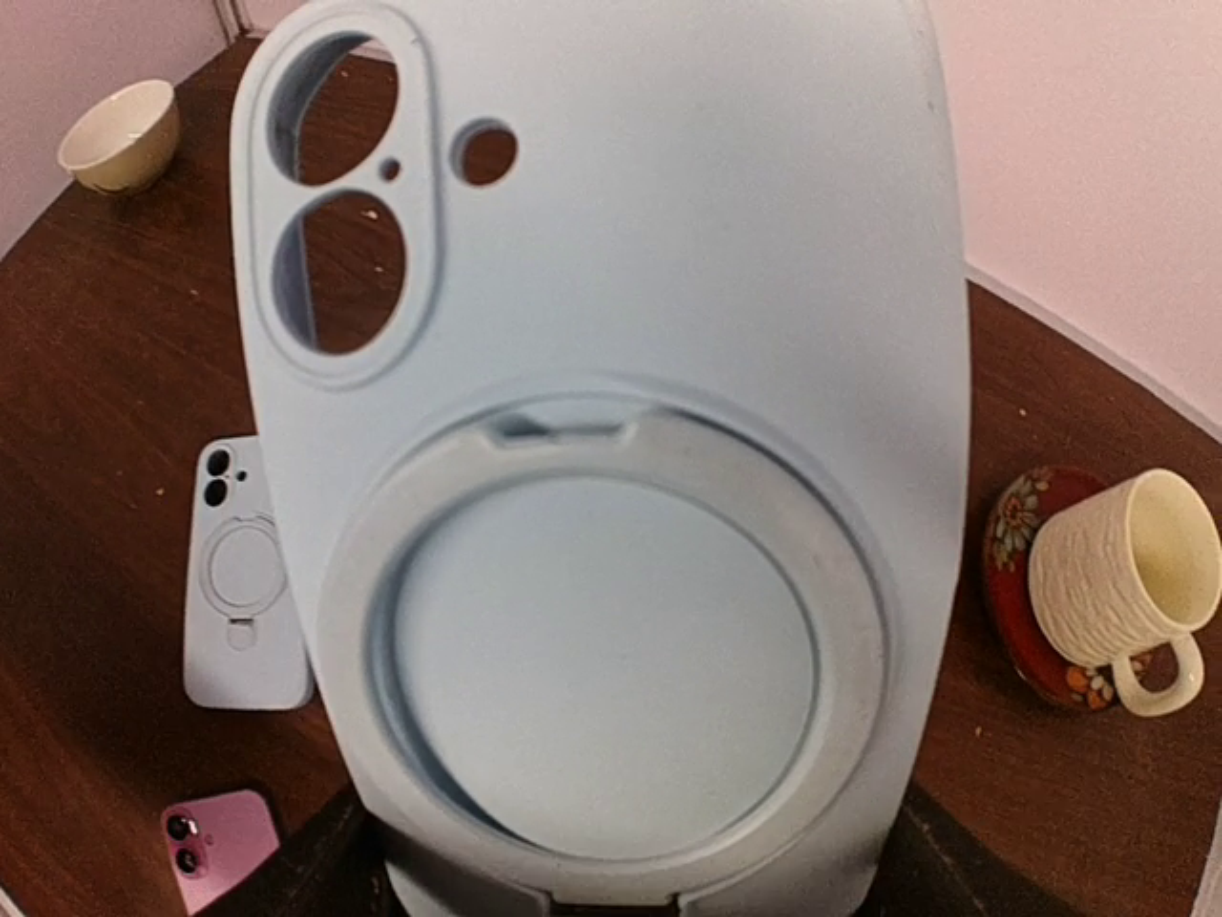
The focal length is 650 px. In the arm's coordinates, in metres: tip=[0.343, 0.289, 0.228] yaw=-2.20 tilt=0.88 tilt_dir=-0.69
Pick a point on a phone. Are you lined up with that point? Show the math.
Phone: pixel (218, 835)
Spot straight below the gripper: (630, 801)
Offset right in the picture ≈ -0.196 m
Offset up in the picture ≈ -0.051 m
Picture right, in the arm's axes = (cos(yaw), sin(yaw)) = (cos(-2.20), sin(-2.20)) = (-0.589, -0.808)
Picture up, in the arm's axes = (-sin(yaw), cos(yaw)) = (0.808, -0.589)
Move = offset right × picture right + offset up × picture up = -0.196 × (-0.589, -0.808) + (-0.051) × (0.808, -0.589) = (0.074, 0.188) m
Target = tip + move = (0.343, 0.289) + (0.074, 0.188) = (0.417, 0.477) m
Length of the move = √(0.074² + 0.188²) = 0.202 m
Lined up (within 0.02 m)? 0.202 ≥ 0.02, so no
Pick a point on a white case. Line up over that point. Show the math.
White case: pixel (243, 648)
Spot straight below the gripper: (630, 801)
Offset right in the picture ≈ -0.184 m
Offset up in the picture ≈ 0.049 m
Picture right, in the arm's axes = (cos(yaw), sin(yaw)) = (cos(-2.20), sin(-2.20)) = (-0.589, -0.808)
Picture up, in the arm's axes = (-sin(yaw), cos(yaw)) = (0.808, -0.589)
Move = offset right × picture right + offset up × picture up = -0.184 × (-0.589, -0.808) + 0.049 × (0.808, -0.589) = (0.148, 0.120) m
Target = tip + move = (0.343, 0.289) + (0.148, 0.120) = (0.491, 0.409) m
Length of the move = √(0.148² + 0.120²) = 0.191 m
Lined up already (within 0.02 m)? 0.191 ≥ 0.02, so no
